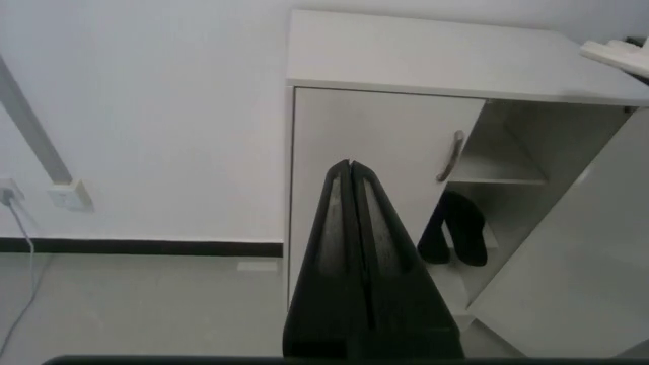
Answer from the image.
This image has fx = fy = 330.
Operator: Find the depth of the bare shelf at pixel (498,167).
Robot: 62.3 cm
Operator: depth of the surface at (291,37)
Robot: 46.2 cm
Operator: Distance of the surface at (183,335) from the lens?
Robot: 87.2 cm
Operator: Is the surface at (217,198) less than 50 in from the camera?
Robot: yep
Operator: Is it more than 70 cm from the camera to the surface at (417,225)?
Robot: nope
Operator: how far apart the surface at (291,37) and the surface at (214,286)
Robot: 76.4 cm
